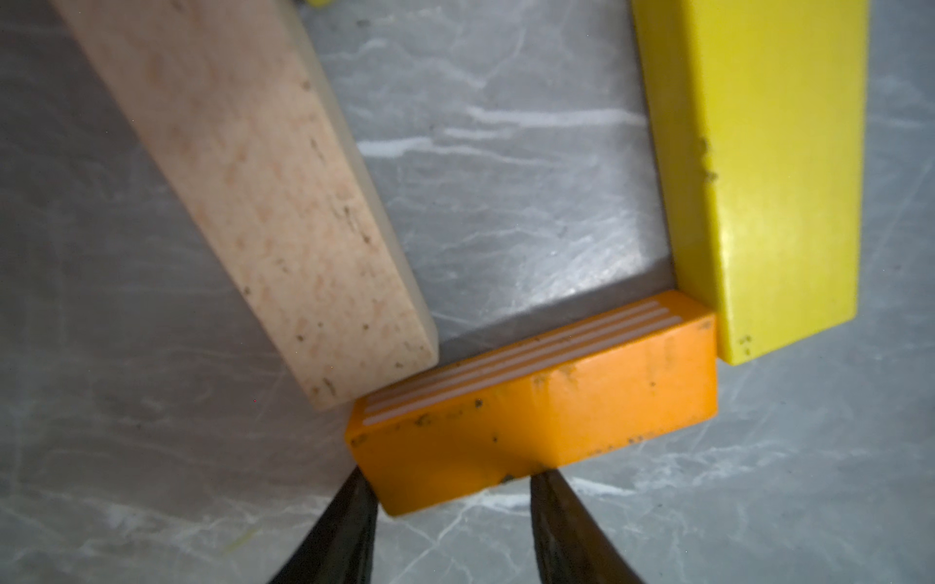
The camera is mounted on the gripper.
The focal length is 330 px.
By my estimate, the yellow bar at [758, 177] is 6.3 centimetres from the camera.
The estimated length of the short orange block at [531, 404] is 8.6 centimetres.
Taking depth into account, the yellow bar at [758, 177] and the tan bar at [263, 202] are 9.2 centimetres apart.
